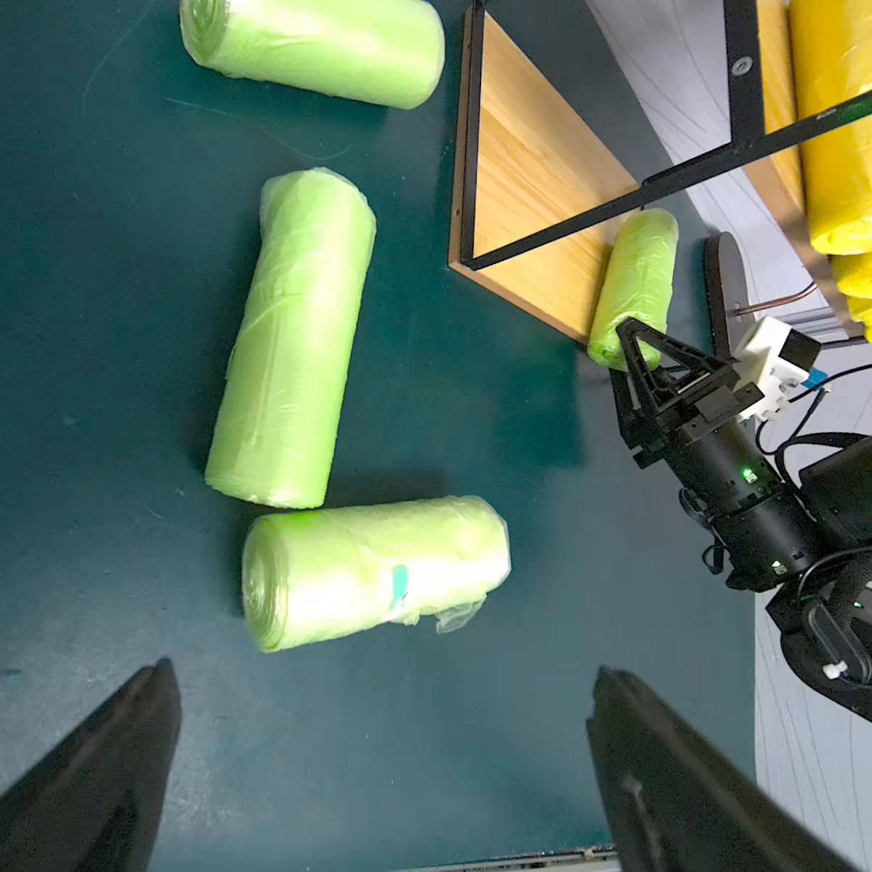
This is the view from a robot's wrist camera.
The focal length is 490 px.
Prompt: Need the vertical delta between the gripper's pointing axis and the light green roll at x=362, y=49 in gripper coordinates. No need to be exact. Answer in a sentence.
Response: Move 134 millimetres up.

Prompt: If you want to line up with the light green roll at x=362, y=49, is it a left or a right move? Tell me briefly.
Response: Easy: left.

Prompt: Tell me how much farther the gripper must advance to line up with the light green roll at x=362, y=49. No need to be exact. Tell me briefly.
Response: 237 millimetres from the fingertips.

